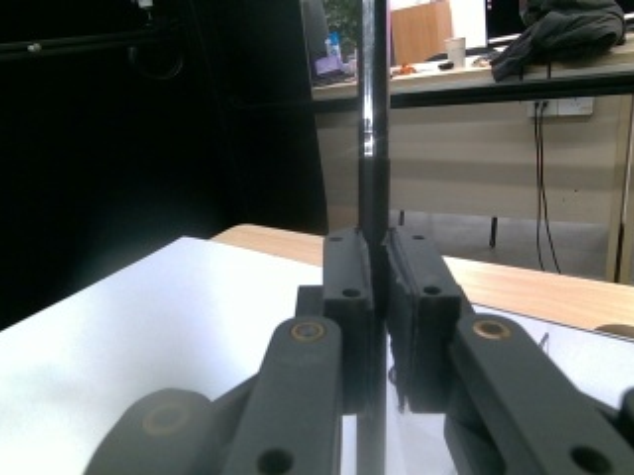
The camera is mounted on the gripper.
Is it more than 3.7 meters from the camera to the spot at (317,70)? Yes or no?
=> no
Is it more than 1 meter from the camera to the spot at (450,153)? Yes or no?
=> yes
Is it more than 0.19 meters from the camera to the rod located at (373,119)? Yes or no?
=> no
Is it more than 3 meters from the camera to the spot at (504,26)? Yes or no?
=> no
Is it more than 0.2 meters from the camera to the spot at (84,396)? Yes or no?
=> yes
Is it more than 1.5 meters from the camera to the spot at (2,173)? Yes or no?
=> no
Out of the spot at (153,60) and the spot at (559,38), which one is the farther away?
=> the spot at (153,60)
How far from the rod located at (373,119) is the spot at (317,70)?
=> 1.91 meters
